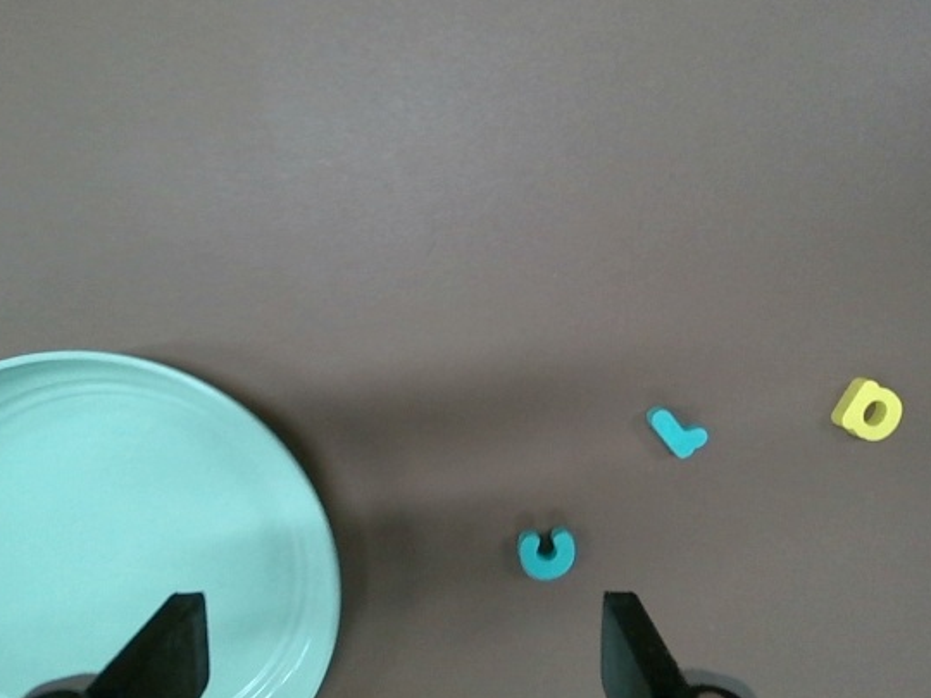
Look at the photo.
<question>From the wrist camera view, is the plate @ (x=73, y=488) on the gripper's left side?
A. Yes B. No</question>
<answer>A</answer>
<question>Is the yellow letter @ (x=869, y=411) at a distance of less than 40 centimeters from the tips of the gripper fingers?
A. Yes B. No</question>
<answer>A</answer>
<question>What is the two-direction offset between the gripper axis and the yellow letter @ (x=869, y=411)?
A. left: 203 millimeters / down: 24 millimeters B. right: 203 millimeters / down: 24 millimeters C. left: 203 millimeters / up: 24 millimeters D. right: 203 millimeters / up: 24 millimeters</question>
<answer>D</answer>
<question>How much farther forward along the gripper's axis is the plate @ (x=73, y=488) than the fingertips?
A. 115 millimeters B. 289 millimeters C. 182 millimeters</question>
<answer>A</answer>
